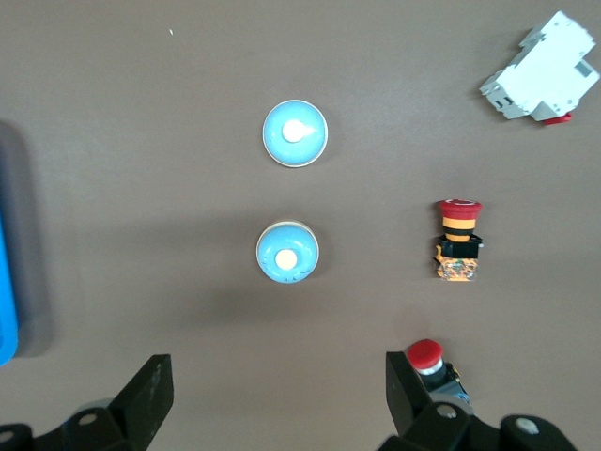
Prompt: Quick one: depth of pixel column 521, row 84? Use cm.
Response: 31.3 centimeters

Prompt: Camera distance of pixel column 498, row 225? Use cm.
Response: 36.7 centimeters

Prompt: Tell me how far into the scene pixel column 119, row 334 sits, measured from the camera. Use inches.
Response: 16.0 inches

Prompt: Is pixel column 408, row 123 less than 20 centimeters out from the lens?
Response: No

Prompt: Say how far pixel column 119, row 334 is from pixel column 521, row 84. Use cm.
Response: 47.4 centimeters

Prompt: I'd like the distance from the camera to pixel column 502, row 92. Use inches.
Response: 12.5 inches

